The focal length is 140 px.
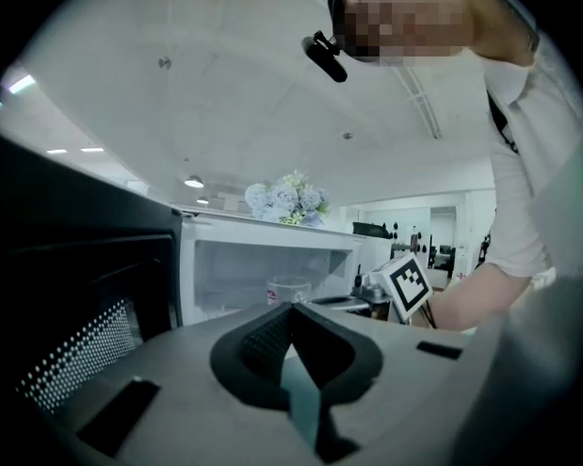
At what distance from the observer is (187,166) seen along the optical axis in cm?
414.2

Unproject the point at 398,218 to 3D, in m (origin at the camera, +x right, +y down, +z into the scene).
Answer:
(3.769, -0.494, 4.263)

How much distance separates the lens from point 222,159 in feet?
13.42

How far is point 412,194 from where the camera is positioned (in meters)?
2.54

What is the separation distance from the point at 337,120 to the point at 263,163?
2.75m

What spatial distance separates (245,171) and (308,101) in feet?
11.54

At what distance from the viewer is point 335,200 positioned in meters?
4.41

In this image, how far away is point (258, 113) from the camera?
2.47 meters

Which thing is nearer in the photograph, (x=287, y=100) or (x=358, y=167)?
(x=287, y=100)

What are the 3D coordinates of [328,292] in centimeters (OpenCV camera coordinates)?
(8.7, 14.2, 31.8)

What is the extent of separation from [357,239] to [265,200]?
0.622 ft

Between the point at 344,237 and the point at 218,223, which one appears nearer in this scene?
the point at 218,223

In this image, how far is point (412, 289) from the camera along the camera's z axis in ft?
0.47

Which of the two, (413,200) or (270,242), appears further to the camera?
(413,200)

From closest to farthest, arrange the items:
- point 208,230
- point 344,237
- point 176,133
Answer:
1. point 208,230
2. point 344,237
3. point 176,133

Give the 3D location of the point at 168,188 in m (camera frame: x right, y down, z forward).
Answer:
(-4.549, -1.622, 4.158)

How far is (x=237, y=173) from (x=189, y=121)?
8.807 feet

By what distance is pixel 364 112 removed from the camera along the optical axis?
210.2 centimetres

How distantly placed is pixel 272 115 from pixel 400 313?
142.12 inches

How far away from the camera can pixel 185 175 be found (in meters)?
4.54

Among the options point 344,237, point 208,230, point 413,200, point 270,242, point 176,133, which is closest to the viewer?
point 208,230

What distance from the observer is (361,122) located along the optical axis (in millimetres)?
2398

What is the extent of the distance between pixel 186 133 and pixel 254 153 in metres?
2.00
